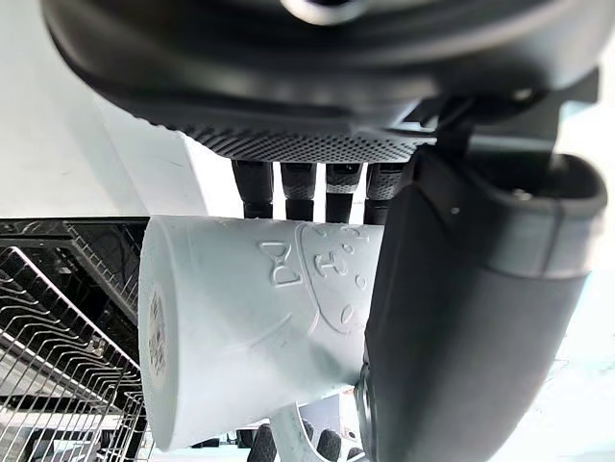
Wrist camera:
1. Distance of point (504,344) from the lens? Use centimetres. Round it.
5 centimetres
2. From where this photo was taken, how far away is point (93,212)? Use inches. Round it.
9 inches
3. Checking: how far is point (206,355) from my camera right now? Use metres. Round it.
0.07 metres
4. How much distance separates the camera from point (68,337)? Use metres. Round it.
0.40 metres
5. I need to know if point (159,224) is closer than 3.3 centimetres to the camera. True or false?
false
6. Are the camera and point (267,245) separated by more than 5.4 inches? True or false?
false
